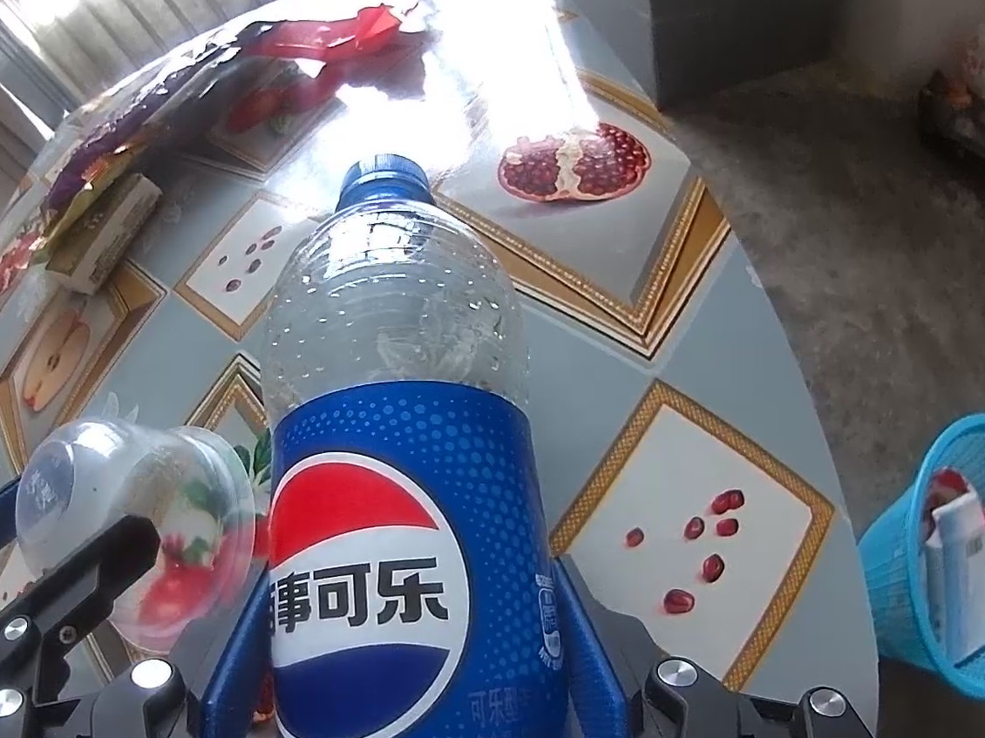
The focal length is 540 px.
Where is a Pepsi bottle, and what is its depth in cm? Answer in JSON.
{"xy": [422, 354], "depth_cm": 10.5}
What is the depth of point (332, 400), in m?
0.103
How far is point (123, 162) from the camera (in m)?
0.248
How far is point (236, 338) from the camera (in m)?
0.212
